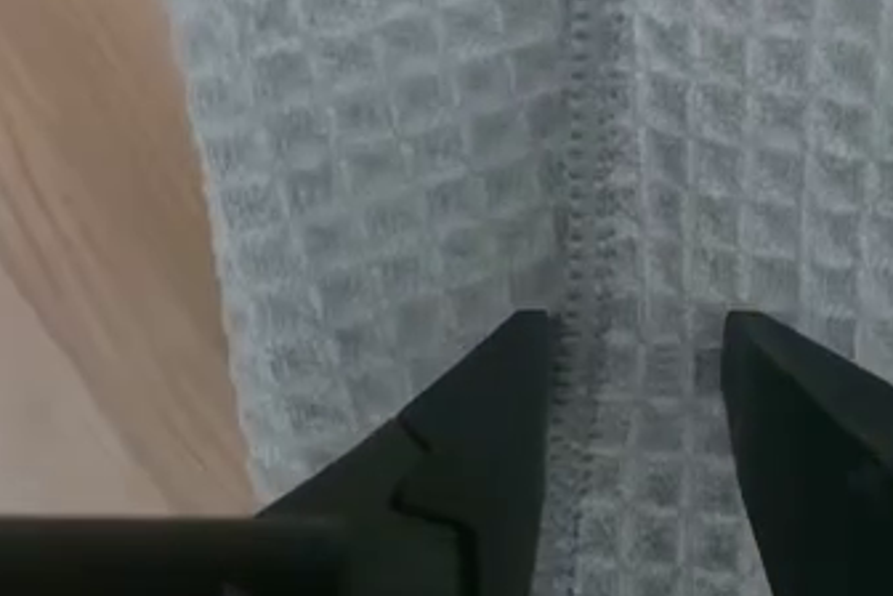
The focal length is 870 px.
1. For the grey towel at (766,27), what's the left/right correction for the gripper?
right by 1.6 cm
2. up/down in my cam frame to face the grey towel at (766,27)
(a) up
(b) down
a
